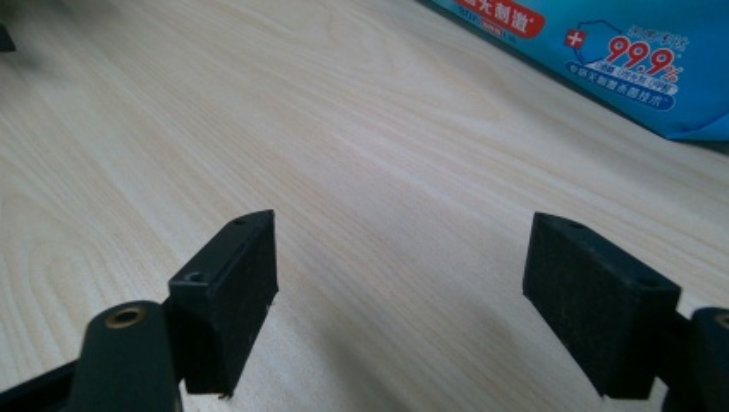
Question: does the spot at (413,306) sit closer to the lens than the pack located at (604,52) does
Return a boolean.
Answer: true

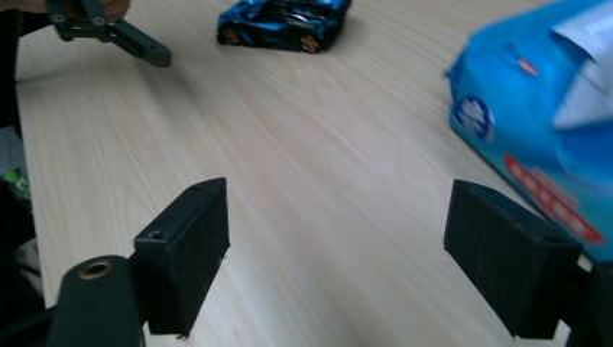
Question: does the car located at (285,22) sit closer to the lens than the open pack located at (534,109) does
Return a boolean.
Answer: false

